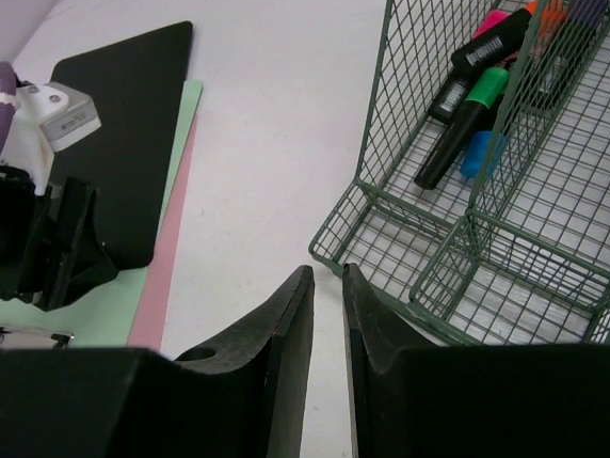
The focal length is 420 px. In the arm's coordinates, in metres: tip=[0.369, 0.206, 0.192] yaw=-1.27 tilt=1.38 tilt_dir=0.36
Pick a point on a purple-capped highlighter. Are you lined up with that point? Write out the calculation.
Purple-capped highlighter: at (567, 50)
Spot straight below the gripper: (410, 356)
Offset right in the picture ≈ 0.145 m
Offset up in the picture ≈ 0.208 m
Picture right, in the arm's axes = (cos(yaw), sin(yaw)) = (cos(-1.27), sin(-1.27)) = (0.296, -0.955)
Picture up, in the arm's axes = (-sin(yaw), cos(yaw)) = (0.955, 0.296)
Move = offset right × picture right + offset up × picture up = 0.145 × (0.296, -0.955) + 0.208 × (0.955, 0.296) = (0.242, -0.077) m
New position = tip + move = (0.369, 0.206) + (0.242, -0.077) = (0.611, 0.129) m
Length of the move = √(0.242² + (-0.077)²) = 0.254 m
Lined up (within 0.02 m)? 0.254 ≥ 0.02, so no
